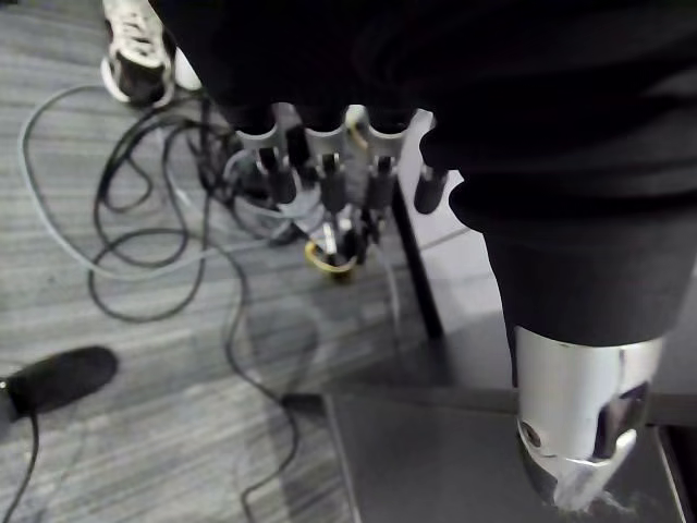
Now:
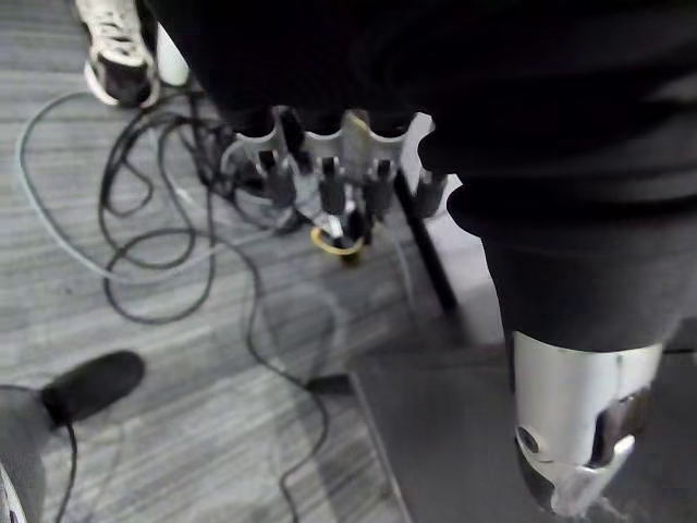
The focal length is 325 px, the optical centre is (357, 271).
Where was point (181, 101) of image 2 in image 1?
[193, 106]
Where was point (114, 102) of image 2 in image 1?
[126, 99]
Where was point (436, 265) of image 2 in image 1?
[425, 292]
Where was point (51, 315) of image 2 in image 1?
[31, 302]
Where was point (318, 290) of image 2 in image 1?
[305, 304]
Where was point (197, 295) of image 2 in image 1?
[182, 297]
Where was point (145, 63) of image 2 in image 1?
[162, 66]
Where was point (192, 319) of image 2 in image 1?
[173, 321]
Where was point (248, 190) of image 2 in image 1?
[248, 198]
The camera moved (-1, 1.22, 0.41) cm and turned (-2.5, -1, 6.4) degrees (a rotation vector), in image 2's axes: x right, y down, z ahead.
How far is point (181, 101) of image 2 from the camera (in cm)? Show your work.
In image 1: (193, 106)
Lens distortion: small
Without the rotation = (193, 106) rotated by (2.5, 1, -6.4) degrees = (178, 109)
Disparity in y = 109 - 101 = 8 px, too small to triangulate
Estimated depth ≈ 66.8 cm
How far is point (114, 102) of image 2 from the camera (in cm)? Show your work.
In image 1: (126, 99)
Lens distortion: small
Without the rotation = (126, 99) rotated by (2.5, 1, -6.4) degrees = (111, 110)
Disparity in y = 110 - 102 = 8 px, too small to triangulate
Estimated depth ≈ 58.1 cm
